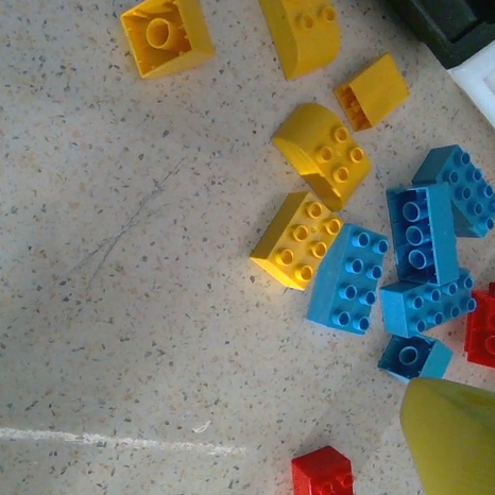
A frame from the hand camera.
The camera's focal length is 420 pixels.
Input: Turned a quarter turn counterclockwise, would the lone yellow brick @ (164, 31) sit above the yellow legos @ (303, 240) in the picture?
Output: No.
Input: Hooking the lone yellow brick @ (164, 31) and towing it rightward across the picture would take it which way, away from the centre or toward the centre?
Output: Toward the centre.
